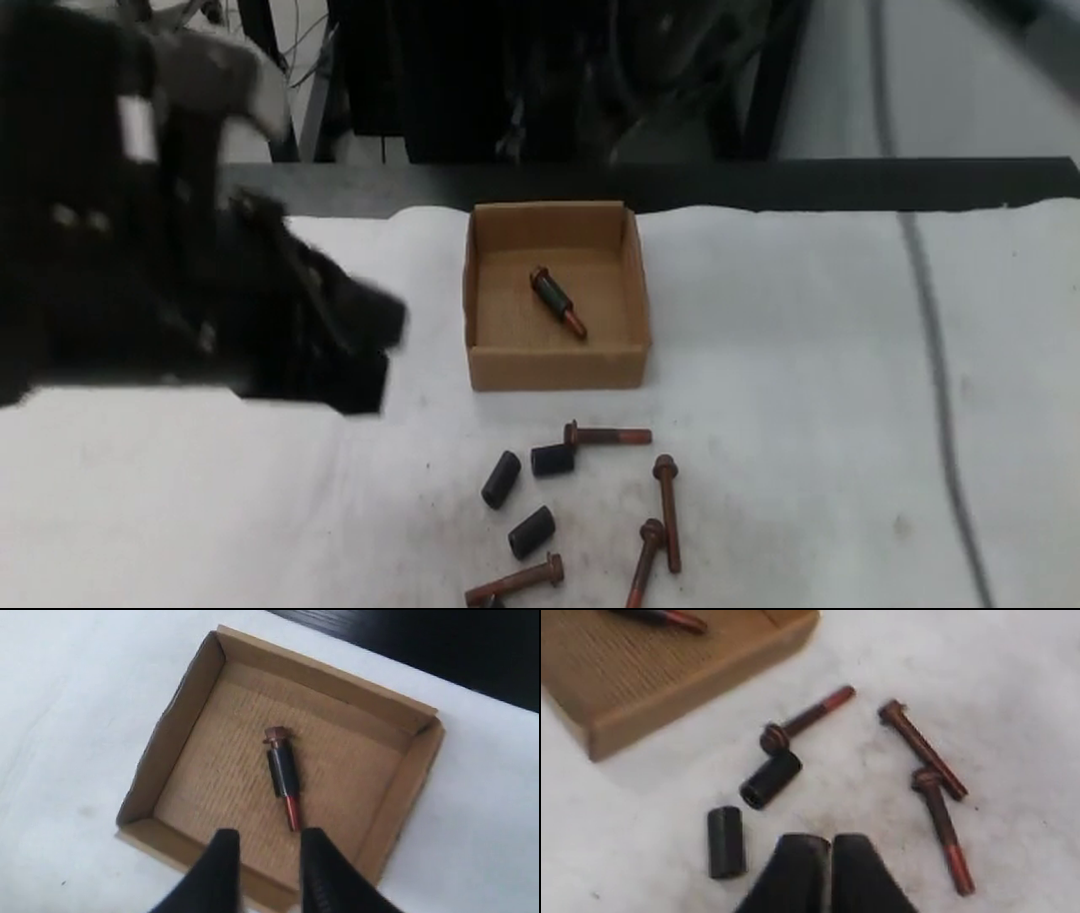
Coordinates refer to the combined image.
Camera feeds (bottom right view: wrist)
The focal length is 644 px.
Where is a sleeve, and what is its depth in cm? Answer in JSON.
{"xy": [726, 841], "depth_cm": 32.0}
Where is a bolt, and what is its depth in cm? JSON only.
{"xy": [944, 828], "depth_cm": 35.9}
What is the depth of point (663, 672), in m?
0.388
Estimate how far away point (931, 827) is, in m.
0.370
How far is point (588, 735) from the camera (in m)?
0.319
